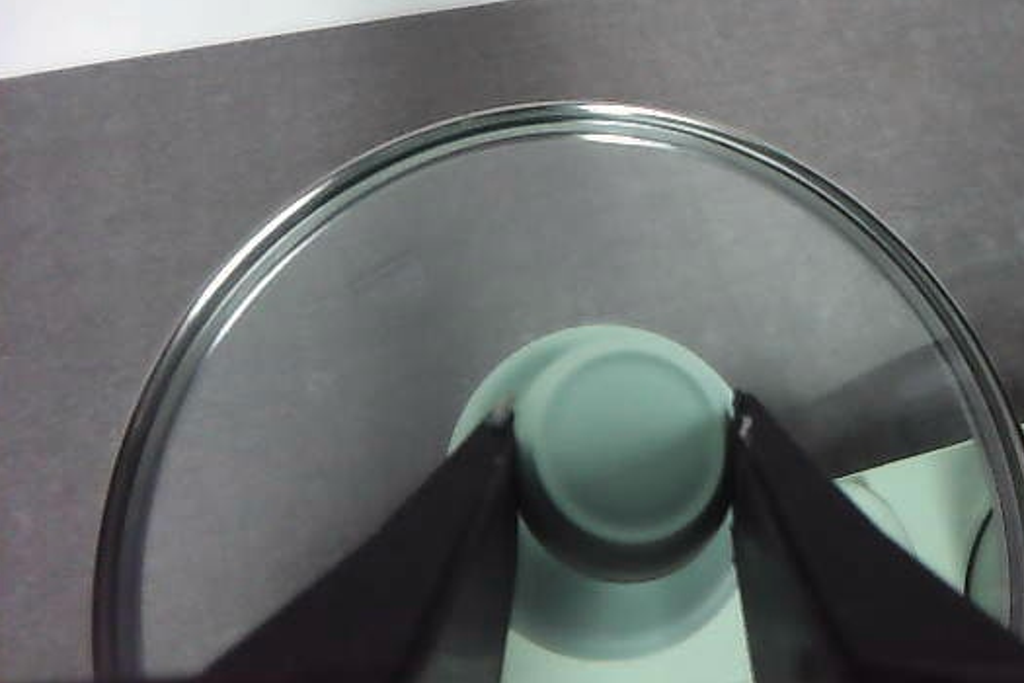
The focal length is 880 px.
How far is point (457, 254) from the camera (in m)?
0.17
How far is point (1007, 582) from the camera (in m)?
0.15
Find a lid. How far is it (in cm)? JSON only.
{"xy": [410, 287], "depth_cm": 17.0}
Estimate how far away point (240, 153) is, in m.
0.46
